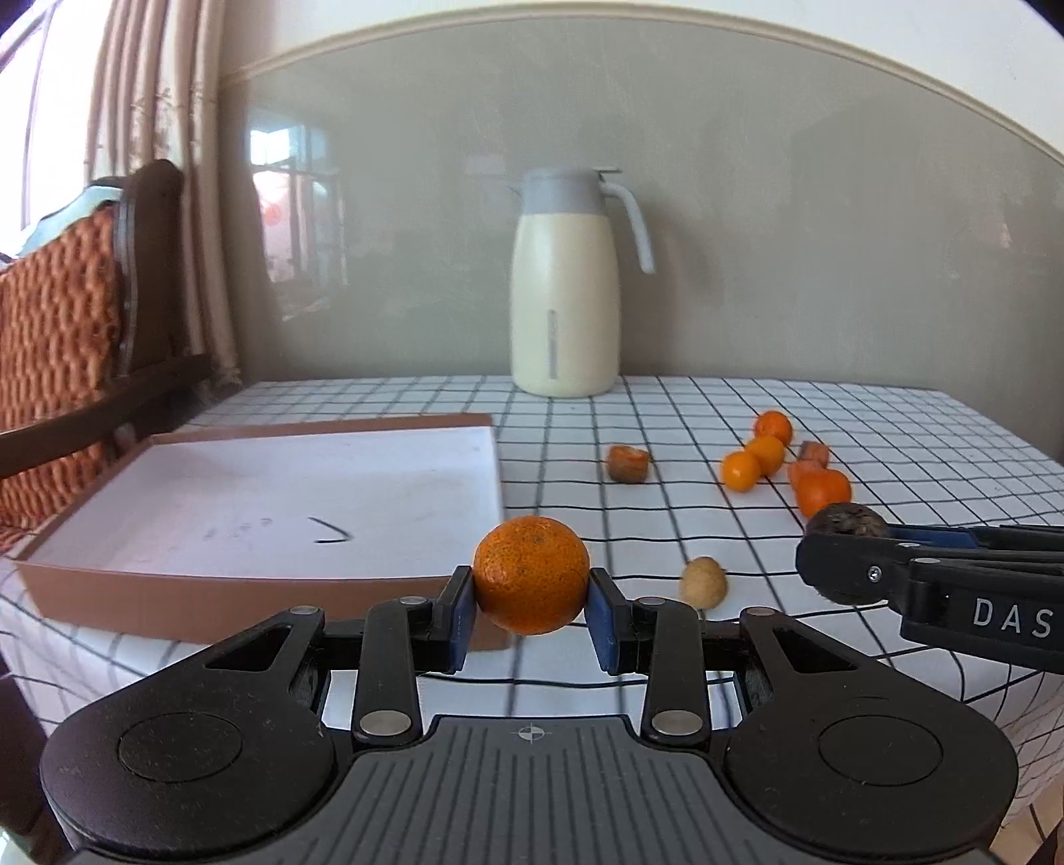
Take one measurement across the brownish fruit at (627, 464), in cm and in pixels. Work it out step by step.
Real size ≈ 3.5 cm
Edge pixels: (605, 461), (649, 468)
Size in pixels = √((649 - 605)² + (468 - 461)²) = 45 px
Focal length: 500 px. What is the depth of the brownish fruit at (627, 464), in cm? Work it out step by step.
Distance from the camera = focal length × real size / size in pixels = 500 × 3.5 / 45 = 38.9 cm
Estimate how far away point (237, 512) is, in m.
0.339
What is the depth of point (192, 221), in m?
0.599
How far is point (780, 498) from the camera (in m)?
0.354
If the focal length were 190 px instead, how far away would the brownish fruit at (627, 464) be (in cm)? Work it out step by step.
Distance from the camera = focal length × real size / size in pixels = 190 × 3.5 / 45 = 14.8 cm
